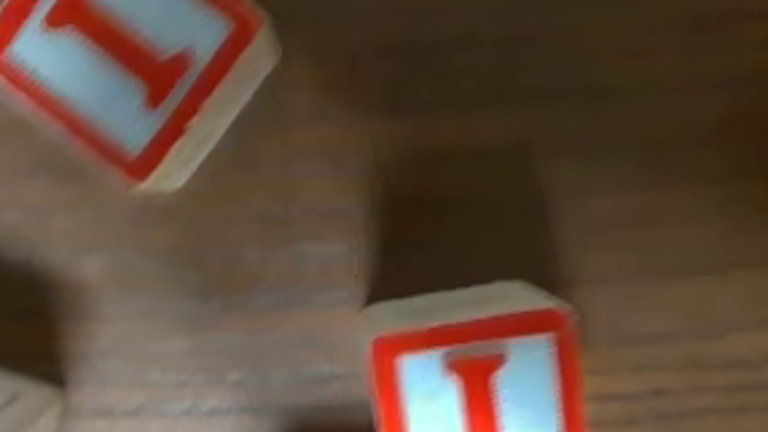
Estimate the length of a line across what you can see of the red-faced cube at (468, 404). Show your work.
Physical size: about 3.1 cm
Endpoints: (374, 417), (582, 390)
Size in pixels = sqrt((582 - 374)^2 + (417 - 390)^2) = 210 px
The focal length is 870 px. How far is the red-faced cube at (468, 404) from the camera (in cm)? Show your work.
Depth = focal length * physical size / size in pixels = 870 * 3.1 / 210 = 12.8 cm
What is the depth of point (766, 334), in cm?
15.9
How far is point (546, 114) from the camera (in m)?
0.151
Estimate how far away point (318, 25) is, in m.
0.147
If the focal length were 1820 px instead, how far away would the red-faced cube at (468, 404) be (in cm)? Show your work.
Depth = focal length * physical size / size in pixels = 1820 * 3.1 / 210 = 26.9 cm
